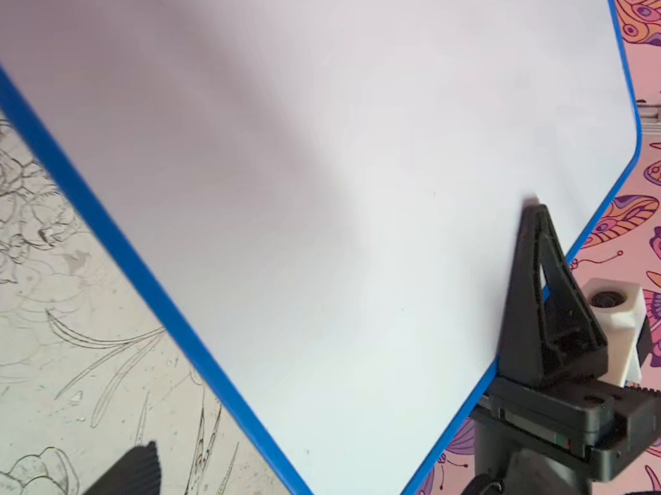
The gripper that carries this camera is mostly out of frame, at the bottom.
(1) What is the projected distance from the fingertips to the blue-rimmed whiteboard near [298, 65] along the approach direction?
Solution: That'd be 2.9 in.
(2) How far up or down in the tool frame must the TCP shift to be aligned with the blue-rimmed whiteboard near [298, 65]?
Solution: You'd move 2.9 in up.
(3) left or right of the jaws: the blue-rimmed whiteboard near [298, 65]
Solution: The blue-rimmed whiteboard near [298, 65]? left.
